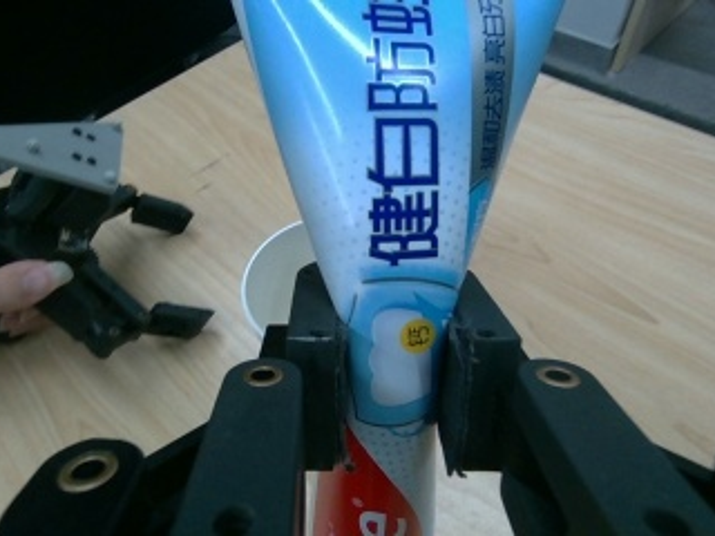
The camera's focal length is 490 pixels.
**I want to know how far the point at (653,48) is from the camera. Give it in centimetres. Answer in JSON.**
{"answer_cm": 145.8}

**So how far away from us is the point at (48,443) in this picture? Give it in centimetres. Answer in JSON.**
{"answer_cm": 27.6}

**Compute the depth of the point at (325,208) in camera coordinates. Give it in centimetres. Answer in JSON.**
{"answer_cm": 7.7}

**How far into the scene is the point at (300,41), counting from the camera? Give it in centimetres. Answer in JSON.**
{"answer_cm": 7.2}

